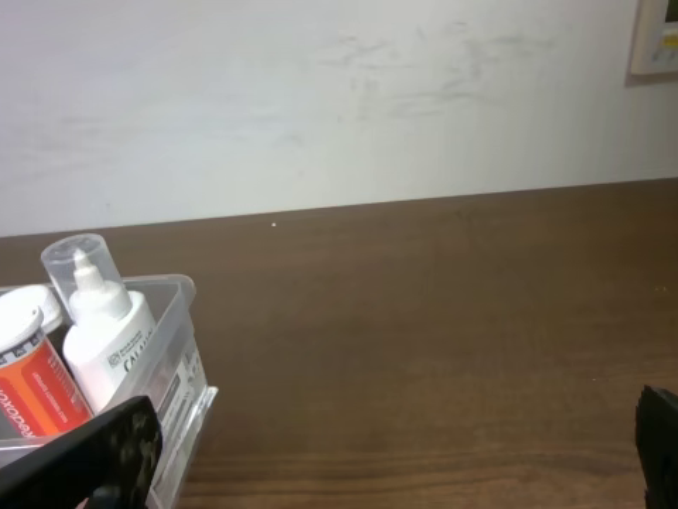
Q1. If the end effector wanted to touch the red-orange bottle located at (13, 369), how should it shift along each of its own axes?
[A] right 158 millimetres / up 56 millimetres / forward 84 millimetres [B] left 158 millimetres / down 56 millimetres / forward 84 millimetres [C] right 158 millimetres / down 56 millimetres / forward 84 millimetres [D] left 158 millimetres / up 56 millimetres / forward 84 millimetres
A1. B

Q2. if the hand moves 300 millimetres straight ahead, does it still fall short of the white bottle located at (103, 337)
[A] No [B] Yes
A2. A

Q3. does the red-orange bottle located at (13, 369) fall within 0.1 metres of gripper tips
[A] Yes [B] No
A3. B

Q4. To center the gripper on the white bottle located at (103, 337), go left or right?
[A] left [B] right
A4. A

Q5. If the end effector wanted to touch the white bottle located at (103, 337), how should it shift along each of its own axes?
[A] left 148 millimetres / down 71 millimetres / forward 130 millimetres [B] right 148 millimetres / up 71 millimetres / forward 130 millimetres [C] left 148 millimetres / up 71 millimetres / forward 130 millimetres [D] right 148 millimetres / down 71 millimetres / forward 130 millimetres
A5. A

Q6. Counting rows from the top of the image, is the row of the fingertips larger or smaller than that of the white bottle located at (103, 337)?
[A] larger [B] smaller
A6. A

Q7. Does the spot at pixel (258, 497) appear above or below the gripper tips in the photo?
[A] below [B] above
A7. A

